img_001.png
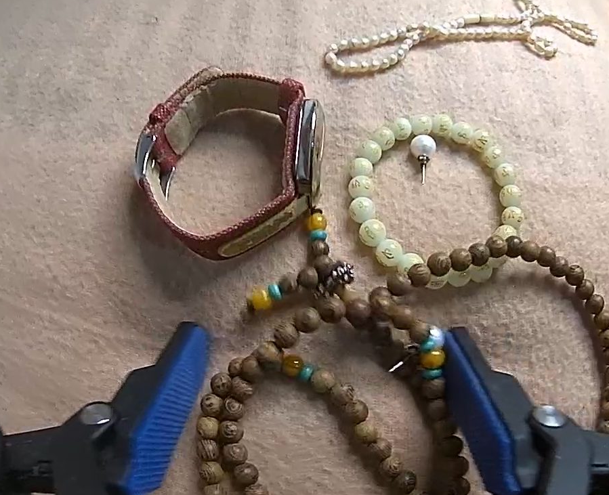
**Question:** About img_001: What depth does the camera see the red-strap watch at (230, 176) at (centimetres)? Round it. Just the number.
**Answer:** 13

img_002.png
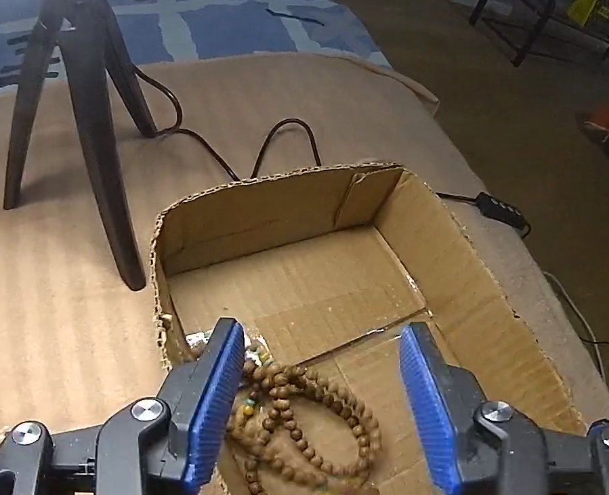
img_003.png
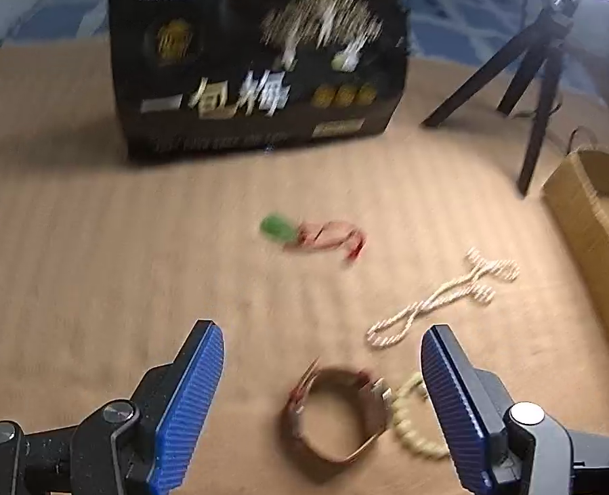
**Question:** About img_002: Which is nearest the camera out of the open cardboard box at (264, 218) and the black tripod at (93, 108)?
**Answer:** black tripod

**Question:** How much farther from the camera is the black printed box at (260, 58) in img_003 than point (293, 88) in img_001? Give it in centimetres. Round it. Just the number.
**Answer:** 17

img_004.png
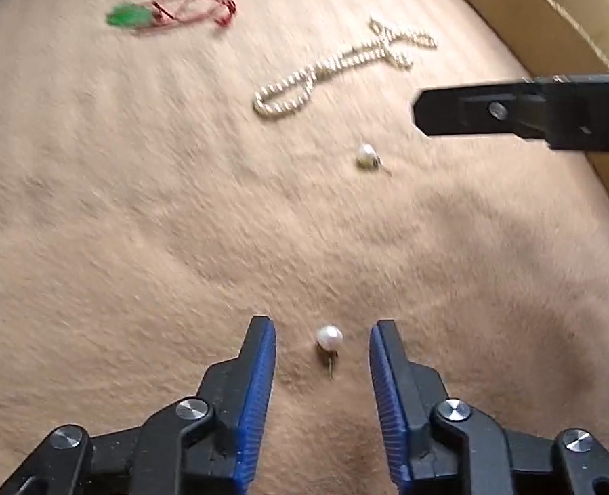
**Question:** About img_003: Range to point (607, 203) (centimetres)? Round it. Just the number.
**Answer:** 38

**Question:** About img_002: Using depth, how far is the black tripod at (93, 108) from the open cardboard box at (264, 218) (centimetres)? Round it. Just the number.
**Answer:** 12

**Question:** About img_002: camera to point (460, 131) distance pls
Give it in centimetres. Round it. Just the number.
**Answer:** 102

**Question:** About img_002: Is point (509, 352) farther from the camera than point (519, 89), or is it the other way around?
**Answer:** point (519, 89)

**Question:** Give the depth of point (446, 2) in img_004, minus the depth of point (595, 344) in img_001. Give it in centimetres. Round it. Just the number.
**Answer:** 17

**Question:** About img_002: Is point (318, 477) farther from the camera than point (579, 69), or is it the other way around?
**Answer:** point (579, 69)

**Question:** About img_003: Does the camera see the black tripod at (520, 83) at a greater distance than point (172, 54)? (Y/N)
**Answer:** Y

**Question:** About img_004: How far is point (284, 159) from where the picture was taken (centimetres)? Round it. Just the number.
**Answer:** 18

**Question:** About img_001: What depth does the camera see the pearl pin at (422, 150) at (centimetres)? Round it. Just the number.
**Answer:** 13

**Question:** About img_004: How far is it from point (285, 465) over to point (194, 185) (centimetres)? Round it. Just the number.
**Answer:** 11

